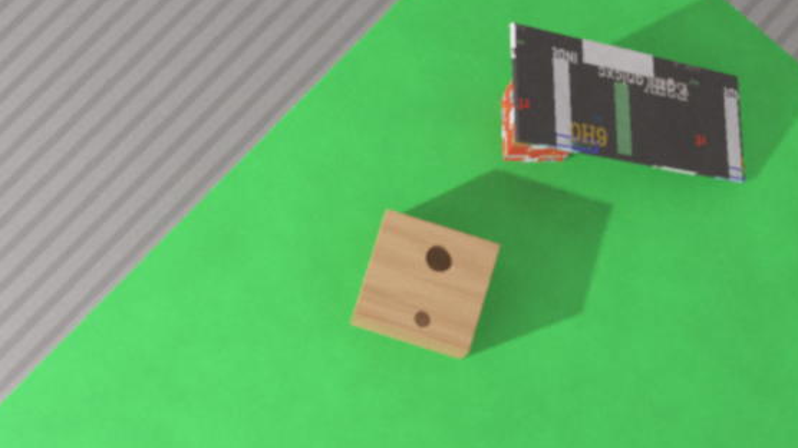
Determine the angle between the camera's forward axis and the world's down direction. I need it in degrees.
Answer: 14°
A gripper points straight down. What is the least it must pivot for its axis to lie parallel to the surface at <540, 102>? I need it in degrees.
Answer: 59°
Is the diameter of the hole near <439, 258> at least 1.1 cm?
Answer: Yes
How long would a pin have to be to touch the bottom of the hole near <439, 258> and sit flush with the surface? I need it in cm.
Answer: 2.7 cm
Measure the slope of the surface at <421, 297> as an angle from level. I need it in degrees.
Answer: 0°
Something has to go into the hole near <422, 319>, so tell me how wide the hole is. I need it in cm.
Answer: 1.4 cm
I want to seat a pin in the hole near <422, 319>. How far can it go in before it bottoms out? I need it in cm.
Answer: 0.7 cm
